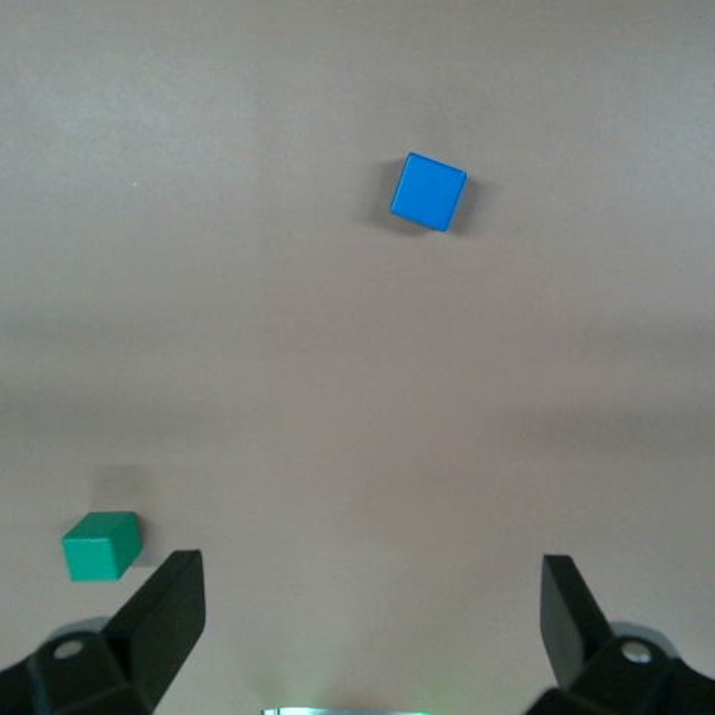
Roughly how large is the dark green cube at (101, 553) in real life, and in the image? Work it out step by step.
Actual span ≈ 6.8 cm
Edge pixels: (100, 512), (103, 581)
Span in pixels = sqrt((103 - 100)^2 + (581 - 512)^2) = 69 px
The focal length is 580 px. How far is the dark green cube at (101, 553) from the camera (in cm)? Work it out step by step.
Depth = focal length * actual span / span in pixels = 580 * 6.8 / 69 = 57.2 cm
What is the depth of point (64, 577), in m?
0.62
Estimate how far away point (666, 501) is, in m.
0.59
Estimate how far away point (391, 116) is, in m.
0.49
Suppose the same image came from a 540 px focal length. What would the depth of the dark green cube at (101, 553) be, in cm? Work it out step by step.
Depth = focal length * actual span / span in pixels = 540 * 6.8 / 69 = 53.2 cm
